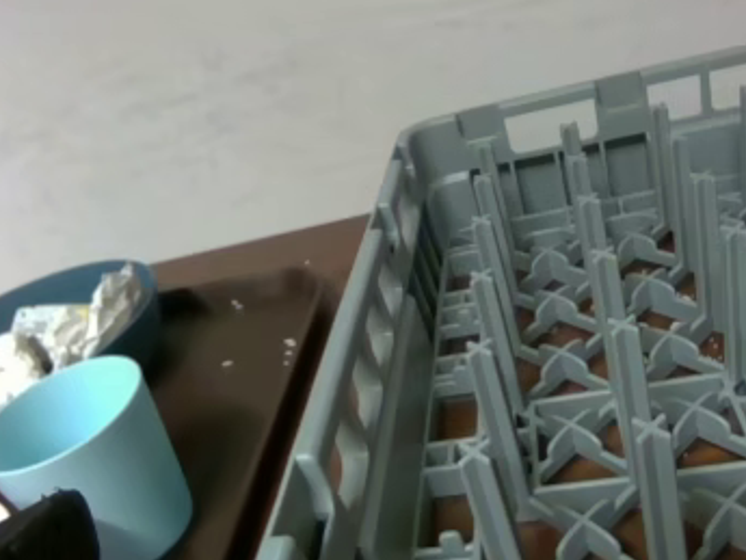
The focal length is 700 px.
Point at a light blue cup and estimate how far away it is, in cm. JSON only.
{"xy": [111, 468], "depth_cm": 30.0}
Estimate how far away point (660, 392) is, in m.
0.330
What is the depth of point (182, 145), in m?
0.602
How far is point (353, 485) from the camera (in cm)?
25.3
